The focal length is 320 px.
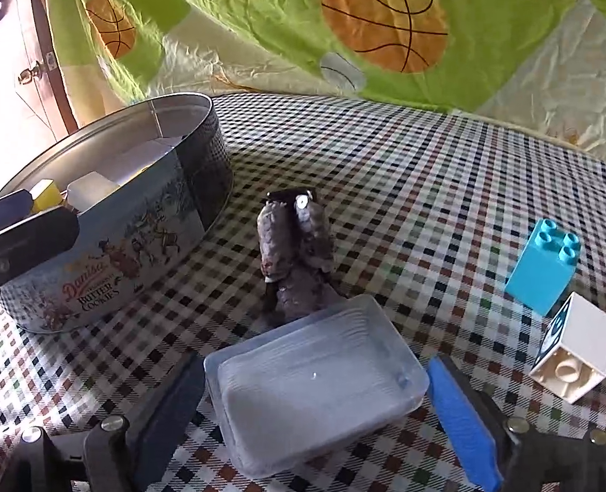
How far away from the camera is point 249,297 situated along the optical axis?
0.562ft

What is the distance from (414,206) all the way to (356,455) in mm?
174

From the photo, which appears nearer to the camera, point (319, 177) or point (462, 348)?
point (462, 348)

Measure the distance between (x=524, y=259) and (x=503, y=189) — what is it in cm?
12.5

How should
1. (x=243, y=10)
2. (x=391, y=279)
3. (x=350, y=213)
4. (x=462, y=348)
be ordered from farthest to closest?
(x=243, y=10) → (x=350, y=213) → (x=391, y=279) → (x=462, y=348)

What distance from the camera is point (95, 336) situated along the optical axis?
6.29 inches

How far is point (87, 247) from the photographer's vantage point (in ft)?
0.47

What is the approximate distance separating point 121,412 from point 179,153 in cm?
14.6

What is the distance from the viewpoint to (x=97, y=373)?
14.0cm

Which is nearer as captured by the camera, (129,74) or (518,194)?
(518,194)

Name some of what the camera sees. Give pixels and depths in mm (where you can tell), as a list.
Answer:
- checked cloth [413,206]: 223 mm
- clear box [315,381]
- white brick [578,350]: 93 mm
- blue brick [544,267]: 130 mm

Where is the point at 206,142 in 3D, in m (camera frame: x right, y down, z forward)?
(-0.065, -0.071, 0.200)

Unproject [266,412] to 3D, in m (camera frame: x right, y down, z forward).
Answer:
(-0.013, 0.057, 0.098)

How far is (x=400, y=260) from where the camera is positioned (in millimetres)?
183

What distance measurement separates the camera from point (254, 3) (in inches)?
13.77

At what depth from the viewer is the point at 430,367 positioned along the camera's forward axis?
0.10 meters

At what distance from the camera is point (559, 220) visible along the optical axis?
198mm

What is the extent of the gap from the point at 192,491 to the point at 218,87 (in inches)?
21.94
